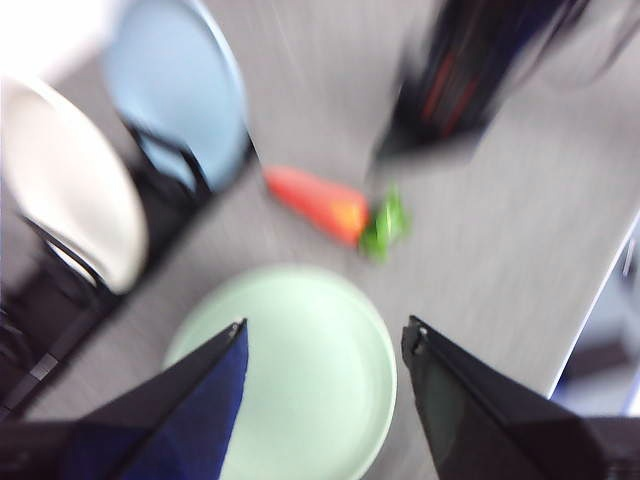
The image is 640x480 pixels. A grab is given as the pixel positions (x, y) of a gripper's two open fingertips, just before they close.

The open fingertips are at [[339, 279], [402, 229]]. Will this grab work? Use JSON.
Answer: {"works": false, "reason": "slips"}

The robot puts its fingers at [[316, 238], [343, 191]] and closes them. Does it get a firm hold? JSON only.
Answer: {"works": true}

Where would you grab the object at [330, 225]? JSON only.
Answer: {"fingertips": [[328, 256], [367, 196]]}

